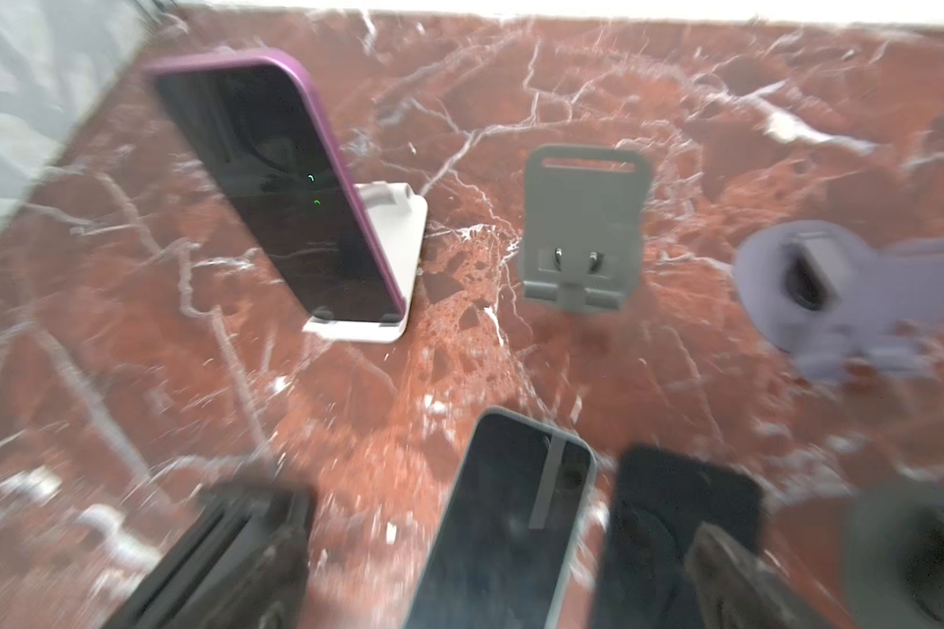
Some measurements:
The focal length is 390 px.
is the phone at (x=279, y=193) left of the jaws yes
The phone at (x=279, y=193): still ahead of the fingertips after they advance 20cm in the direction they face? no
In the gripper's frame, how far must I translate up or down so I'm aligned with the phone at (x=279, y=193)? 5.4cm up
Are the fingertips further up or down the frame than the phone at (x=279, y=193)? down
